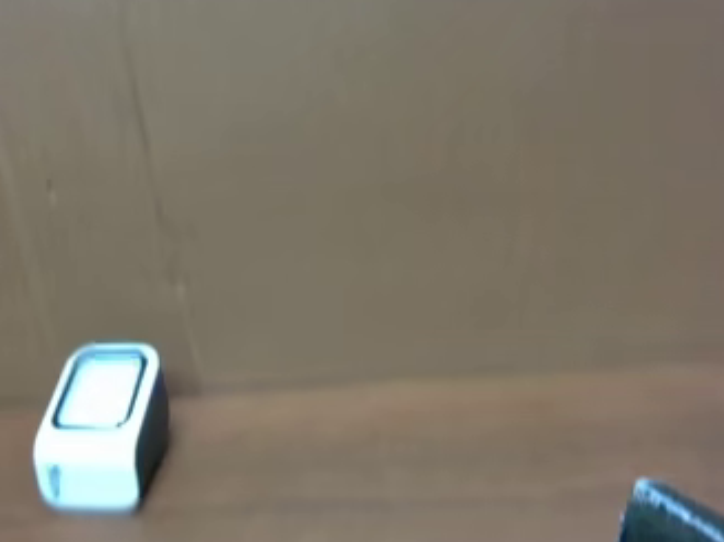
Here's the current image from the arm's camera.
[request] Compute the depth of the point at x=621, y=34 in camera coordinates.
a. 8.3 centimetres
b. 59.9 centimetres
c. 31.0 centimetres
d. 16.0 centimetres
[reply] b
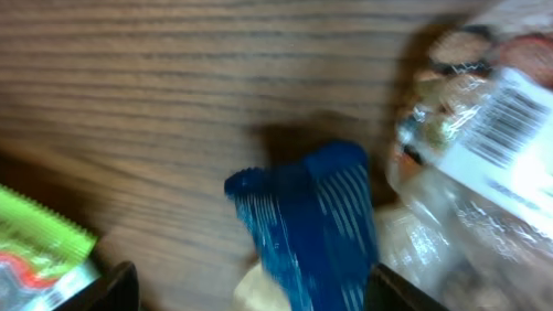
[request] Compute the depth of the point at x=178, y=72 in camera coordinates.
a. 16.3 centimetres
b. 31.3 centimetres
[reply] a
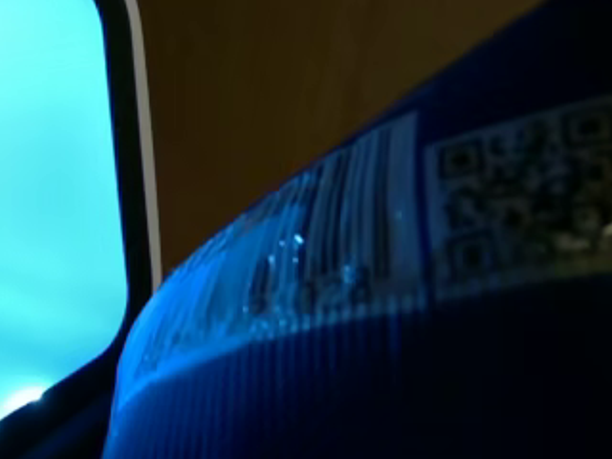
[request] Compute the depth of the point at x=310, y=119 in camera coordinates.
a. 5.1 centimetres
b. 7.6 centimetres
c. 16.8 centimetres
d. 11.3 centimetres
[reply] c
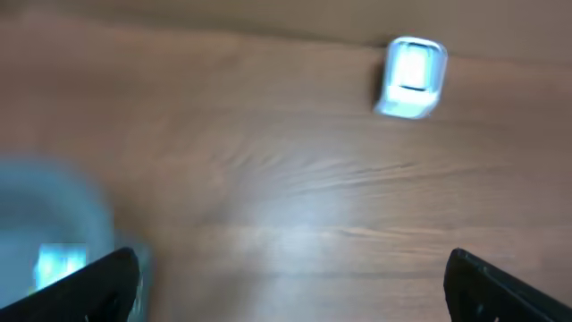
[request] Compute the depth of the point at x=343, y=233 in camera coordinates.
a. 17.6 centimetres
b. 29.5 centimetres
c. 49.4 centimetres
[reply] c
